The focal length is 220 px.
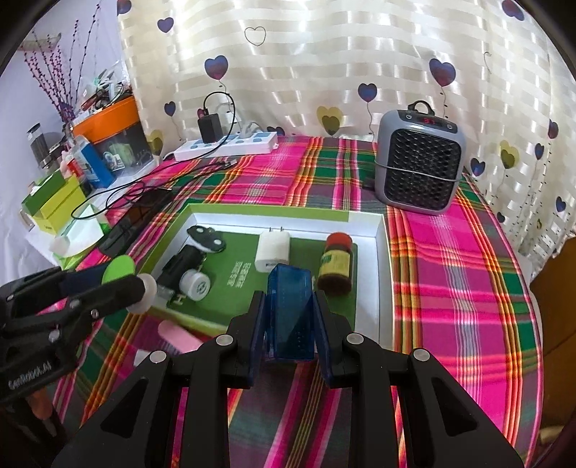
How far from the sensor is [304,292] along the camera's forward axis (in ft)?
0.392

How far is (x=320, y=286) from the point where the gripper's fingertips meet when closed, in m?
0.067

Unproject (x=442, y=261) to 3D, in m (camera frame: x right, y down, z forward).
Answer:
(0.180, 0.024, 0.209)

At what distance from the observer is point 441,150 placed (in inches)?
7.59

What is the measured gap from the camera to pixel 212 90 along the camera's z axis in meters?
0.436

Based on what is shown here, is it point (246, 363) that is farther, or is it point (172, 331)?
point (172, 331)

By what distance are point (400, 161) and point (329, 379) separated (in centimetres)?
24.7

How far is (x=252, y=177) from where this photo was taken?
36.6 cm

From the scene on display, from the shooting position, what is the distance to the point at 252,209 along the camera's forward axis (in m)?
0.251

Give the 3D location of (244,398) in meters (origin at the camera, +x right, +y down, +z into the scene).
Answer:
(-0.033, 0.123, 0.140)

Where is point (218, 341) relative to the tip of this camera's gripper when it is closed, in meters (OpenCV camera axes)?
(-0.027, 0.002, -0.053)

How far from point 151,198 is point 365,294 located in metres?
0.373

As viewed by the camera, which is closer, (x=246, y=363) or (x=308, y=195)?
(x=246, y=363)

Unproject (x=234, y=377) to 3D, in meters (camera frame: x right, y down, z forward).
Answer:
(-0.018, 0.046, 0.064)

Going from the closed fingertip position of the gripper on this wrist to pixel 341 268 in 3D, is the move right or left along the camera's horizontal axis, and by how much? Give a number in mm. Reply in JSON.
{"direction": "right", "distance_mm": 45}

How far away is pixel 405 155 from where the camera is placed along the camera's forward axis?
219mm

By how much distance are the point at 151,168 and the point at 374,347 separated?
24.70 inches

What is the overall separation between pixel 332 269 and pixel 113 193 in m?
0.544

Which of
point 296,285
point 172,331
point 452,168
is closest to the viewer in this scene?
point 296,285

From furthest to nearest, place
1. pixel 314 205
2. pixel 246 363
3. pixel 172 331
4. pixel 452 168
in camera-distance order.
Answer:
pixel 314 205 → pixel 452 168 → pixel 172 331 → pixel 246 363

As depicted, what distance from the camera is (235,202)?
318mm

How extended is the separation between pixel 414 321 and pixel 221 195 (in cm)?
31.0

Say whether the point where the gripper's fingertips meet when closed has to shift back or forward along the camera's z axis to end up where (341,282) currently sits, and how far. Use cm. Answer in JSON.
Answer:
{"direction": "forward", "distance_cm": 5.0}

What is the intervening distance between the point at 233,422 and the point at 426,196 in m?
0.315

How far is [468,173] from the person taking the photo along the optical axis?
35.5 centimetres

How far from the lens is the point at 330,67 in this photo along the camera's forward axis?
350 mm

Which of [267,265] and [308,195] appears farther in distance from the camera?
[308,195]
